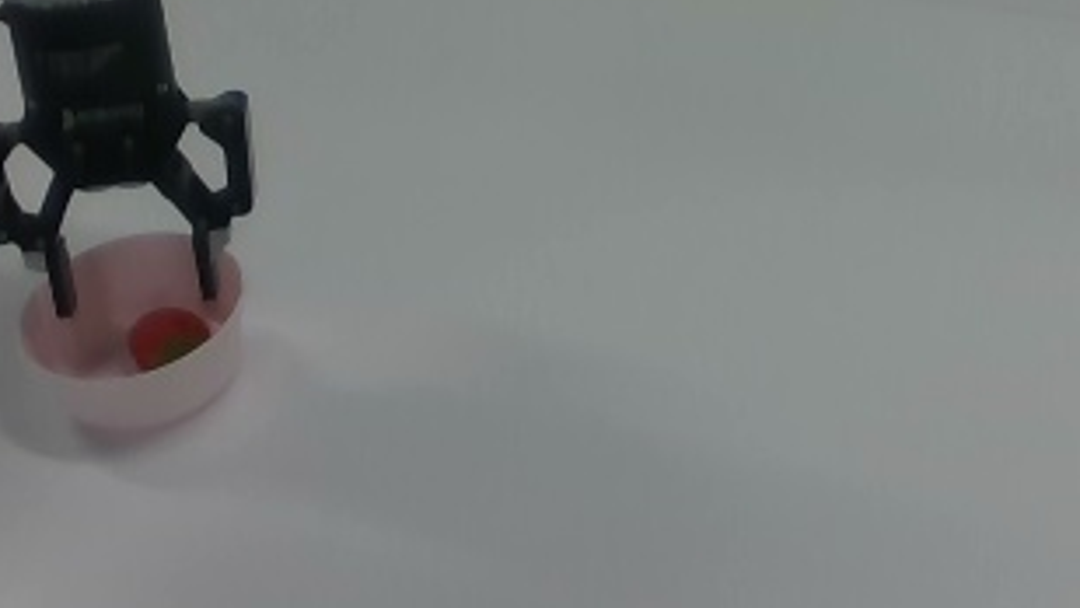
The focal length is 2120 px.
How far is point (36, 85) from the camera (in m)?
1.03
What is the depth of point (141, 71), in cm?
103.3
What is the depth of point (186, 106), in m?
1.06
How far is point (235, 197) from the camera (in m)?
1.07
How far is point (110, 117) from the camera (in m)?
1.05
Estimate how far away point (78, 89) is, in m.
1.02
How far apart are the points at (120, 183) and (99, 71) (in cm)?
7.2
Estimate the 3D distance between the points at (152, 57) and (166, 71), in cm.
1.6
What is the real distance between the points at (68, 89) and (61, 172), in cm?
5.5
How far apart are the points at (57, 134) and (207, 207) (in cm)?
8.3
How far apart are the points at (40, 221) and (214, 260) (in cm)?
9.0
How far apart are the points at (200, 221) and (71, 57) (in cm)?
11.3
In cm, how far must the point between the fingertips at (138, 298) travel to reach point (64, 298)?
3.7
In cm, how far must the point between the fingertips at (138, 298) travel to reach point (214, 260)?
4.8
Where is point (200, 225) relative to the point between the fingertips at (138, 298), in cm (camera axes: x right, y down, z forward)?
3.6, -4.0, -2.5
